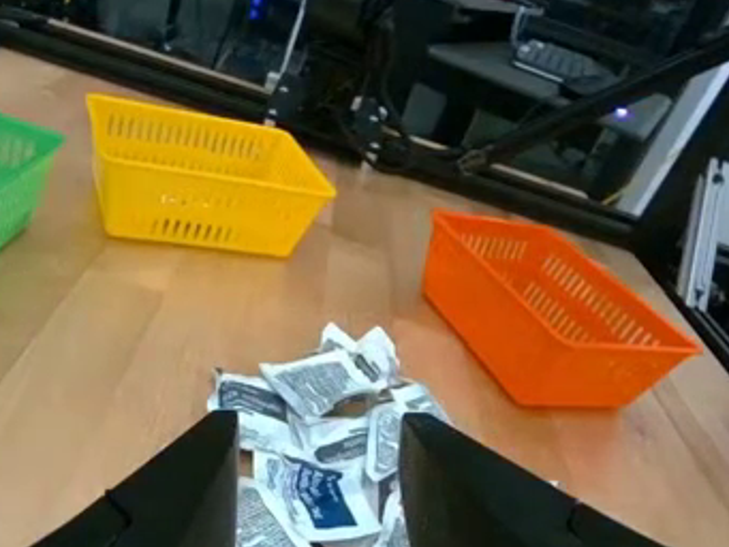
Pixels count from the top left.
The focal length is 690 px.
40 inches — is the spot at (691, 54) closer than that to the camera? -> Yep.
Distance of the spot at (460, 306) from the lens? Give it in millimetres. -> ~465 millimetres.
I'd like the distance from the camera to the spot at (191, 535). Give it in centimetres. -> ~6.7 centimetres.
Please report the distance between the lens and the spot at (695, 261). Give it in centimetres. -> ~70.2 centimetres.
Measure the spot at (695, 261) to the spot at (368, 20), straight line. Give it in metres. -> ~0.377 metres.
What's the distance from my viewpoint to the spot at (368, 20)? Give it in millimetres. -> ~660 millimetres.
